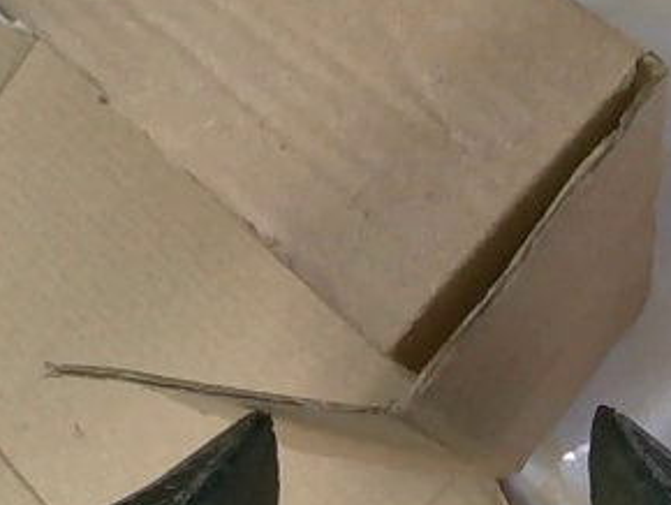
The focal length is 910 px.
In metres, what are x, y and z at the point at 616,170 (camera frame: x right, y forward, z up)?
(0.036, 0.112, 0.010)

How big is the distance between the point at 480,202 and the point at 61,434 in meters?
0.167

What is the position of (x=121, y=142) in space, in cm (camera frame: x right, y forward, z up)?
(-5.6, 25.2, 2.9)

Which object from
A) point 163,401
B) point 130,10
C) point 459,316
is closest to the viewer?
point 459,316

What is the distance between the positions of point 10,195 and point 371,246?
0.593ft

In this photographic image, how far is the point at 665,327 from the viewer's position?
0.602 feet

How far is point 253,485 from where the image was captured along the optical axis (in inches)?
5.07

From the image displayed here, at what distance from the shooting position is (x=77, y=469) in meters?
0.238

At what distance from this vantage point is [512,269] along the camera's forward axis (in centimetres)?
10.7

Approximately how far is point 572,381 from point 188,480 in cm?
8.8

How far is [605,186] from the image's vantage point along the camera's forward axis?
0.112m

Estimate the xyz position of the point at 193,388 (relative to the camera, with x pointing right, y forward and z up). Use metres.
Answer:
(-0.033, 0.221, -0.033)

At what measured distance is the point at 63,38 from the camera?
132 mm

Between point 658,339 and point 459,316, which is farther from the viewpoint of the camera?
point 658,339

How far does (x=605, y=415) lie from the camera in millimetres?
146

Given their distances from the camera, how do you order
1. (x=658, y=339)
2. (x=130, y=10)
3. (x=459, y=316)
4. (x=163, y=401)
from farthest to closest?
(x=163, y=401) → (x=658, y=339) → (x=130, y=10) → (x=459, y=316)

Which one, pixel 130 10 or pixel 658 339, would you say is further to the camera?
pixel 658 339

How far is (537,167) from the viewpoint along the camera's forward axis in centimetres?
10.8

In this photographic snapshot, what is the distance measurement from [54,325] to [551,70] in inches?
6.93

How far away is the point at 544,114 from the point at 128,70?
56mm

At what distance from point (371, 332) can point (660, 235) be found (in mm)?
105

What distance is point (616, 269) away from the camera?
5.64 inches
